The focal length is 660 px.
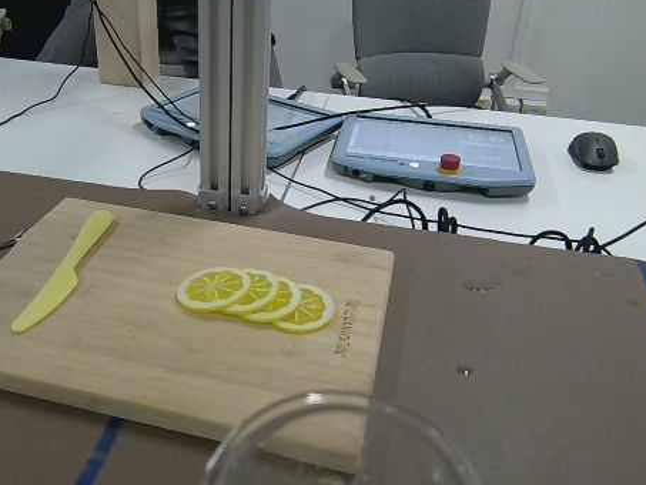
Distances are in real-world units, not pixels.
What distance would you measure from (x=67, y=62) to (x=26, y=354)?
118.7cm

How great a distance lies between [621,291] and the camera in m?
0.612

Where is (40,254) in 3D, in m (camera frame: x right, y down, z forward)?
(-0.243, 0.011, 0.554)

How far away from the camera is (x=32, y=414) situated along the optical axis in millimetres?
429

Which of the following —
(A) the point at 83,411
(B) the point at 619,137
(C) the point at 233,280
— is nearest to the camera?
(A) the point at 83,411

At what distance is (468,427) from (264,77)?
342 millimetres

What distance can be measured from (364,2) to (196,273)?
1.612m

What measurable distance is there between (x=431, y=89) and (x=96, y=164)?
1309 millimetres

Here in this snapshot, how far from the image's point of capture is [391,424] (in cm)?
44.1

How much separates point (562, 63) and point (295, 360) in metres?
2.270

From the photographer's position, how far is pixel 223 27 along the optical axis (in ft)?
1.877

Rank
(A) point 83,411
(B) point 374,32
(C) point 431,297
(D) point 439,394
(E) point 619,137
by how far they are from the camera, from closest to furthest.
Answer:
(A) point 83,411 → (D) point 439,394 → (C) point 431,297 → (E) point 619,137 → (B) point 374,32

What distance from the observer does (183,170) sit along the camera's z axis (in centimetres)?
98.7

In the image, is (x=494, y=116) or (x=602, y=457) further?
(x=494, y=116)

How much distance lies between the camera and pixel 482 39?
2.076m

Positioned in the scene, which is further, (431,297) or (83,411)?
(431,297)

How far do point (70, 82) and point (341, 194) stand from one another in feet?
2.252

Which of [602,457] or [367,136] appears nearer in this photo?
[602,457]

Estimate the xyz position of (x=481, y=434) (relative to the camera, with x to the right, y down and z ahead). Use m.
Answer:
(0.104, 0.127, 0.453)

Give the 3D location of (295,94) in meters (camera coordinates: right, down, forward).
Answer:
(-0.052, -0.284, 1.255)

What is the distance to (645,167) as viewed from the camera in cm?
111.3

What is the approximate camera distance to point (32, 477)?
0.389 meters

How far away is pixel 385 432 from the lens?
436 mm
